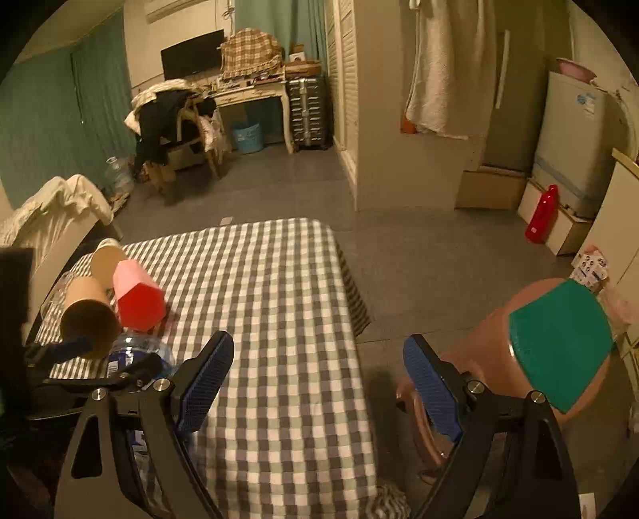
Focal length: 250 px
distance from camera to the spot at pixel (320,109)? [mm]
Roughly 1847 millimetres.
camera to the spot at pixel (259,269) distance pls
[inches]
Roughly 12.2 inches.
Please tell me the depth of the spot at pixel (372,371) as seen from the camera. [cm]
Roughly 71.7 centimetres.
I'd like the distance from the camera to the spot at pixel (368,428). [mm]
Roughly 171 millimetres.
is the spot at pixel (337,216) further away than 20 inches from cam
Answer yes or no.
Yes.
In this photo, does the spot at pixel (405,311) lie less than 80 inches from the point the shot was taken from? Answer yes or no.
Yes.
